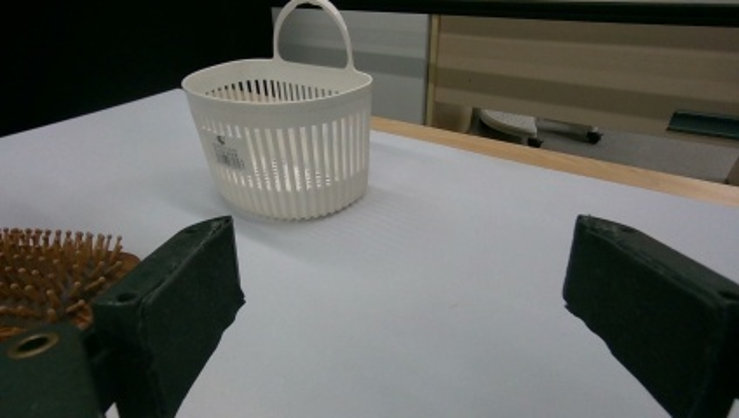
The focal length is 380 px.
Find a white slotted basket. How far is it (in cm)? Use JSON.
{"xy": [277, 148], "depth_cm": 26.7}
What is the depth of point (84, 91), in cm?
126.0
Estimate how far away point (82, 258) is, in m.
0.232
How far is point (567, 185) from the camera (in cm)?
35.1
